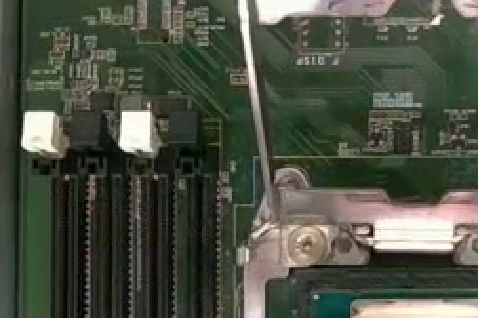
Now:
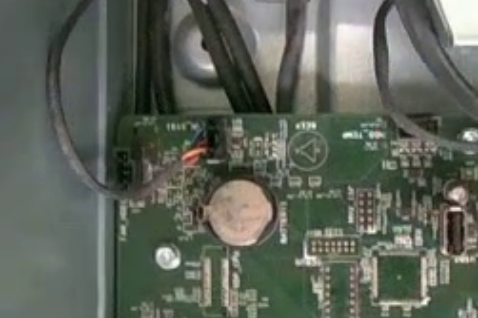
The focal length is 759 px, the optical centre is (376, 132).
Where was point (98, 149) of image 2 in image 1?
out of view
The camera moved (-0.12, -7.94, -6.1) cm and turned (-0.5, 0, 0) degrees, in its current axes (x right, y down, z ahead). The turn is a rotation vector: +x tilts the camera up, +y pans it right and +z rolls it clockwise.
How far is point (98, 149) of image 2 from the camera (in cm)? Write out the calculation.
In image 1: out of view, so can't triangulate
Estimated depth: about 22.7 cm
